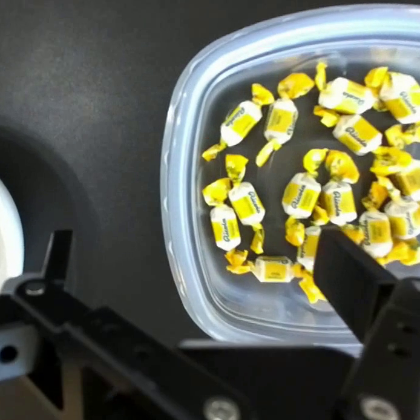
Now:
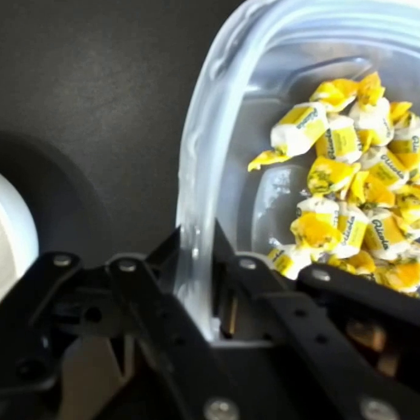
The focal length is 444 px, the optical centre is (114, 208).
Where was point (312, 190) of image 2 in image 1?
hidden
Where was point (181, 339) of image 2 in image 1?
on the gripper
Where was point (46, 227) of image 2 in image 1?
[32, 239]
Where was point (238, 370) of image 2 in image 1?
on the gripper
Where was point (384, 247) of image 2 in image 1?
hidden
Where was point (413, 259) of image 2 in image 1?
out of view
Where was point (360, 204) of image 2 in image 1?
hidden
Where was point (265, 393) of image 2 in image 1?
on the gripper
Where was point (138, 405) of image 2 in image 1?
on the gripper
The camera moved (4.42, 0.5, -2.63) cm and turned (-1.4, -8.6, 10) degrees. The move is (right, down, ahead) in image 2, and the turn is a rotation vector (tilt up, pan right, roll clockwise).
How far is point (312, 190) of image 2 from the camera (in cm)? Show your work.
In image 1: hidden, so can't triangulate
Depth ≈ 20.5 cm
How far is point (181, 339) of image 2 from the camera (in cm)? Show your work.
In image 1: it moves with the camera, so can't triangulate
Depth ≈ 8.9 cm
